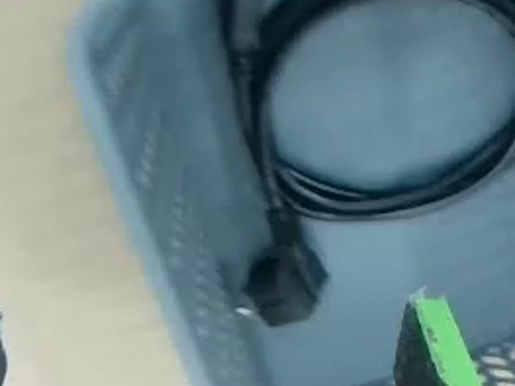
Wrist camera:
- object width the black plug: 1.5 inches
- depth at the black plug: 14.2 inches
